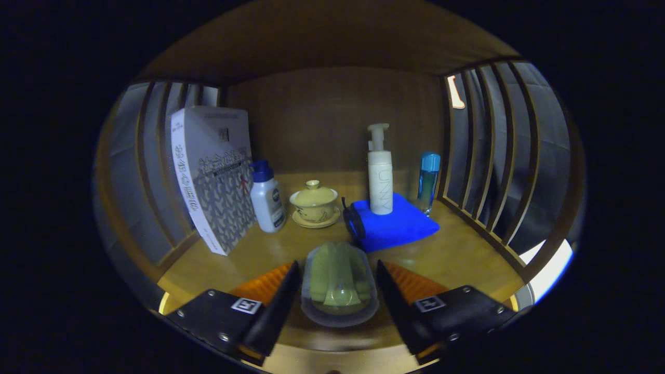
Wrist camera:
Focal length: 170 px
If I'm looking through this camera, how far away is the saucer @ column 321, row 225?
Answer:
274 mm from the camera.
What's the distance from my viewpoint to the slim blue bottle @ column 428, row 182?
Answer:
266 mm.
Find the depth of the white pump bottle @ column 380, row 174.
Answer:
It's about 271 mm away.
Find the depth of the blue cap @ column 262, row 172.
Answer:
Maybe 240 mm.
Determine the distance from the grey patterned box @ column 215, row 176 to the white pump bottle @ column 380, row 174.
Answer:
My estimate is 256 mm.
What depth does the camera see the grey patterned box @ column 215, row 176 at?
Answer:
199 mm from the camera.
